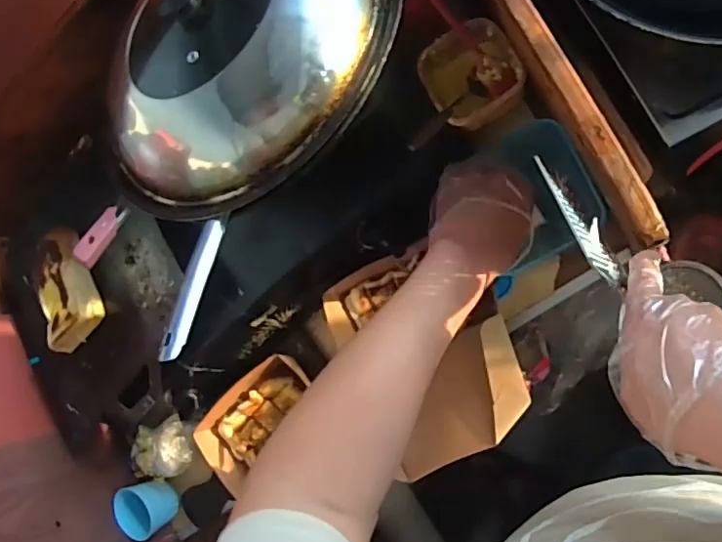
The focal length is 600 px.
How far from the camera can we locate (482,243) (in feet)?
1.597

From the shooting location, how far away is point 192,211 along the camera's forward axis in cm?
51.8

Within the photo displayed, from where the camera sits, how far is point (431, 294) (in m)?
0.454

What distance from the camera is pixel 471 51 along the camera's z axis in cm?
61.7

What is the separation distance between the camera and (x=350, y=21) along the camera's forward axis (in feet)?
1.628

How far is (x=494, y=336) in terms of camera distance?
1.940 ft

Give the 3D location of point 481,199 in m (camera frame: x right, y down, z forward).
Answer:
(0.100, -0.060, 0.499)

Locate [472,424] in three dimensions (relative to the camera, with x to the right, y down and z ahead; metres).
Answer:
(0.101, 0.144, 0.548)

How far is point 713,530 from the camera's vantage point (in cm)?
30.6

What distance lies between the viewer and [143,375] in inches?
27.06

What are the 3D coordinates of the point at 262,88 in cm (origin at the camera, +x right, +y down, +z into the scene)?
(-9.9, -16.0, 52.7)

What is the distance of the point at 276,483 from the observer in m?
0.377
